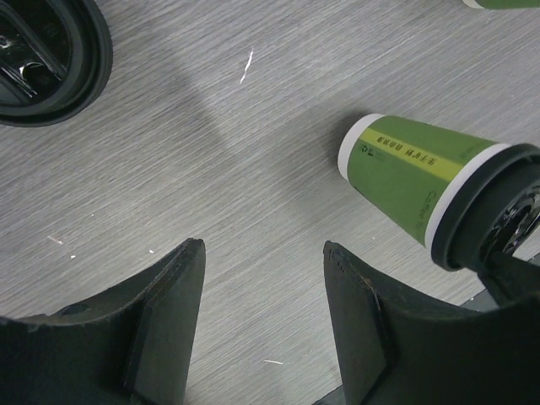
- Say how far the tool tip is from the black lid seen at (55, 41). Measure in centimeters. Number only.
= 14.4
